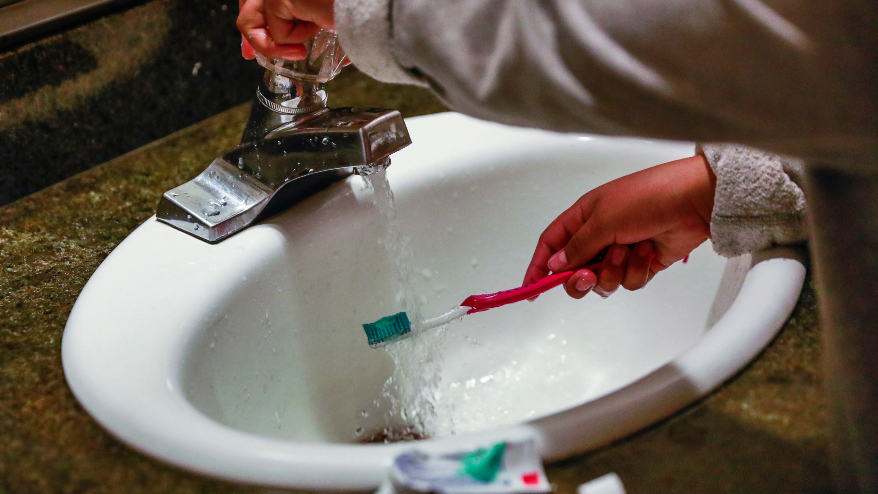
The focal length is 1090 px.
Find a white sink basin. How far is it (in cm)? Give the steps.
Pixel: (326, 272)
Edges: (68, 356), (800, 272)
Apparent size = √((800 - 68)² + (356 - 272)²) = 737 px
Physical size ≈ 45.0 cm
Distance = focal length × physical size / apparent size = 1090 × 45.0 / 737 = 66.6 cm
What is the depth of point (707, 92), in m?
0.42
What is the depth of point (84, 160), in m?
0.74
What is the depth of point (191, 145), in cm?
77.0
